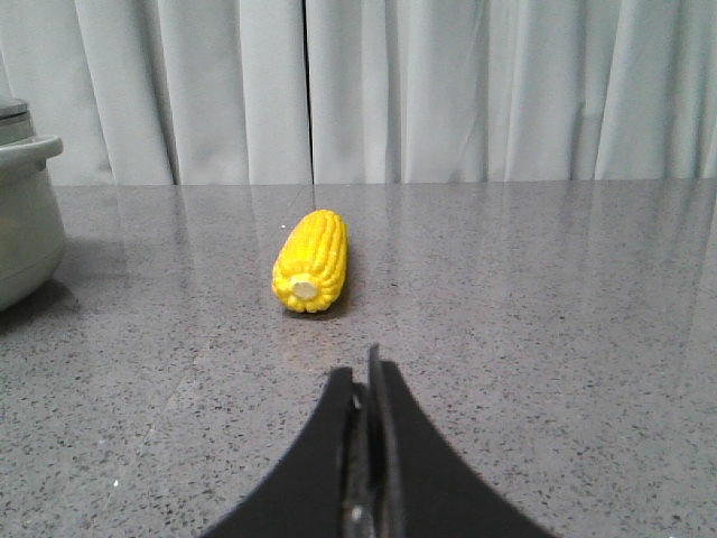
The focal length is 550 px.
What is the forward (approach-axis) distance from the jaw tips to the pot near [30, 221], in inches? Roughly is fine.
11 in

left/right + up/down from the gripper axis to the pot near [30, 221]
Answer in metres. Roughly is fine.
left by 0.23 m, then down by 0.04 m

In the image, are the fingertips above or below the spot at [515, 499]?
above

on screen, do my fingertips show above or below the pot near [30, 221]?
below

